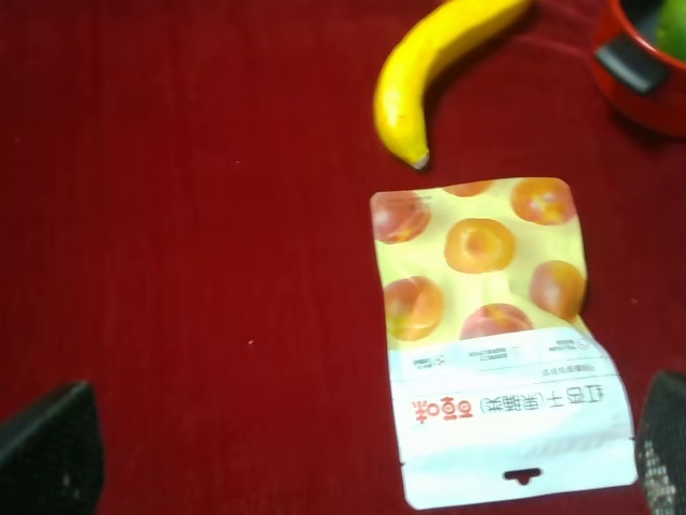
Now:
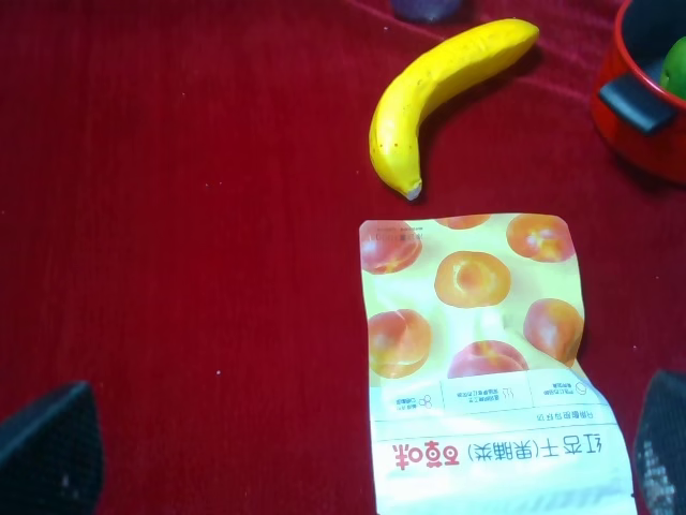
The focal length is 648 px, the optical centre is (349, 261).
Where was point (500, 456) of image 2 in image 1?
[509, 408]
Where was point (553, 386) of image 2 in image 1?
[557, 343]
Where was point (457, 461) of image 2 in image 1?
[470, 414]
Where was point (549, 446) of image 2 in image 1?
[554, 398]
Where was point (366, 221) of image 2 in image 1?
[376, 193]
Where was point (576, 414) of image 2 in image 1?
[578, 368]
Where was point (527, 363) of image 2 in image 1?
[533, 322]
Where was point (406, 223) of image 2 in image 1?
[415, 193]
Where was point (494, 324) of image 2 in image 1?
[501, 288]
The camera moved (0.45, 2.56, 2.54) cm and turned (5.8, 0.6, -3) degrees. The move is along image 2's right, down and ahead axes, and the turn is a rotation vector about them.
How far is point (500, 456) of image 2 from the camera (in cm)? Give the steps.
Same point in image 1: (509, 408)
Lens distortion: small
Corrected for the turn = (509, 408) rotated by (-5.8, -0.6, 3) degrees = (497, 487)
Shift in y = 487 - 456 = 31 px
Pixels from centre = 487 - 261 = 226 px
Depth = (focal length * move down - pixels from centre * move ahead) / shift = (648 * 2.56 - 226 * 2.54) / 31 = (1658.88 - 574.04) / 31 = 1084.84 / 31 = 35.0 cm
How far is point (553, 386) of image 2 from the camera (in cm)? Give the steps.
Same point in image 1: (557, 343)
Lens distortion: small
Corrected for the turn = (557, 343) rotated by (-5.8, -0.6, 3) degrees = (547, 421)
Shift in y = 421 - 386 = 35 px
Pixels from centre = 421 - 261 = 160 px
Depth = (focal length * move down - pixels from centre * move ahead) / shift = (648 * 2.56 - 160 * 2.54) / 35 = (1658.88 - 406.4) / 35 = 1252.48 / 35 = 35.8 cm
